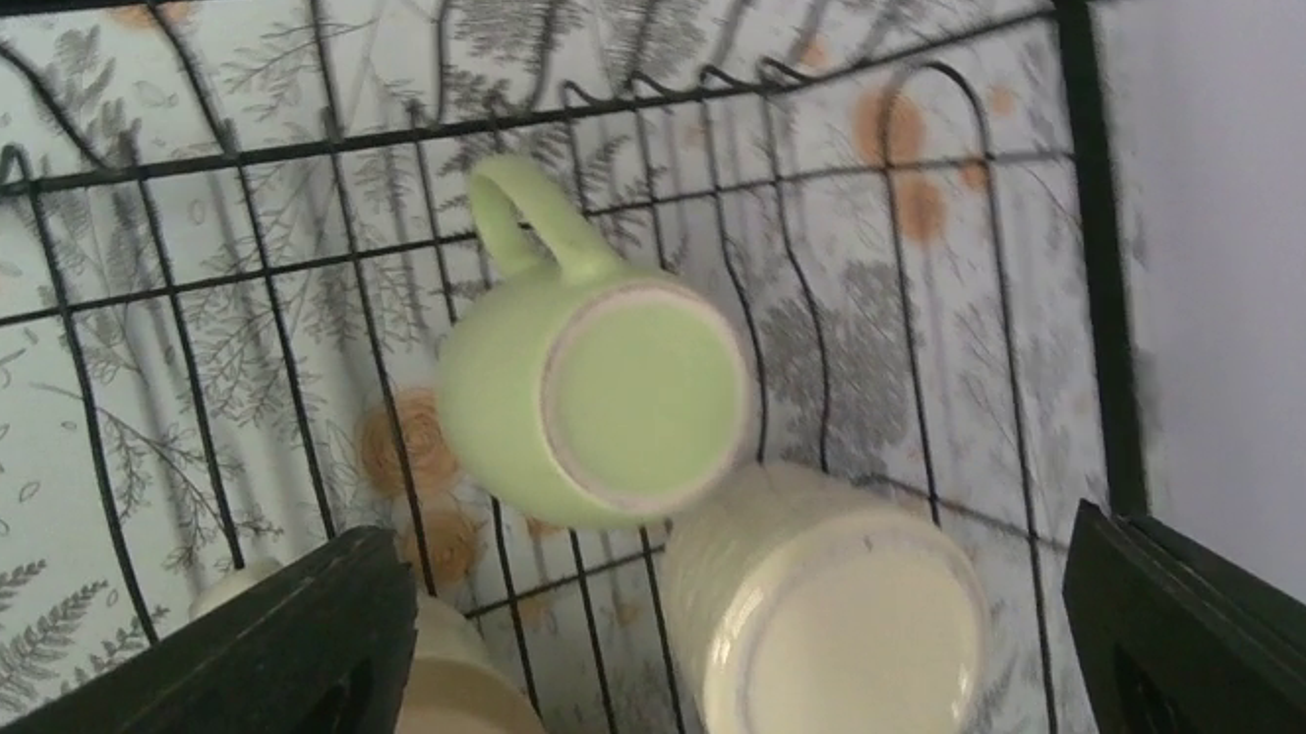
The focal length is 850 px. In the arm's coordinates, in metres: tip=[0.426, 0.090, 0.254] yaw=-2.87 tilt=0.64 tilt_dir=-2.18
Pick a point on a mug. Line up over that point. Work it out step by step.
Mug: at (594, 418)
Going straight down, the gripper lands at: (506, 386)
Gap right in the image ~ 0.017 m
Gap up in the image ~ -0.007 m
Image right, in the arm's axes = (cos(yaw), sin(yaw)) = (cos(-2.87), sin(-2.87)) = (-0.963, -0.268)
Image up, in the arm's axes = (-sin(yaw), cos(yaw)) = (0.268, -0.963)
Move = gap right * image right + gap up * image up = 0.017 * (-0.963, -0.268) + (-0.007) * (0.268, -0.963) = (-0.018, 0.002) m
Target = tip + move = (0.426, 0.090) + (-0.018, 0.002) = (0.408, 0.092) m
Distance to move = sqrt((-0.018)**2 + 0.002**2) = 0.018 m
Already lined up (within 0.02 m)? 0.018 < 0.02, so yes
